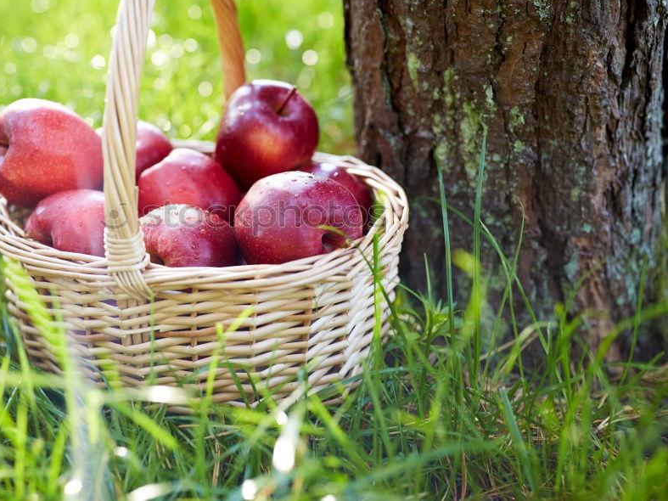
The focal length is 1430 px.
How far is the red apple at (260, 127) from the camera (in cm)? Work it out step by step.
Opposite edges: (249, 81), (249, 186)
Real size ≈ 7.2 cm
Size in the image = 186 - 81 = 105 px
Depth = focal length · real size / size in the image = 1430 · 7.2 / 105 = 98.1 cm
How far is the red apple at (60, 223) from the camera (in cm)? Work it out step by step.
Opposite edges: (25, 224), (104, 224)
Real size ≈ 5.1 cm
Size in the image = 104 - 25 = 79 px
Depth = focal length · real size / size in the image = 1430 · 5.1 / 79 = 92.3 cm
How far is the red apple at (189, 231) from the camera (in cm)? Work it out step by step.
Opposite edges: (143, 236), (235, 235)
Real size ≈ 5.9 cm
Size in the image = √((235 - 143)² + (236 - 235)²) = 92 px
Depth = focal length · real size / size in the image = 1430 · 5.9 / 92 = 91.7 cm
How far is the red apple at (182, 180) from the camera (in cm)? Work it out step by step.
Opposite edges: (137, 186), (237, 186)
Real size ≈ 6.8 cm
Size in the image = 237 - 137 = 100 px
Depth = focal length · real size / size in the image = 1430 · 6.8 / 100 = 97.2 cm
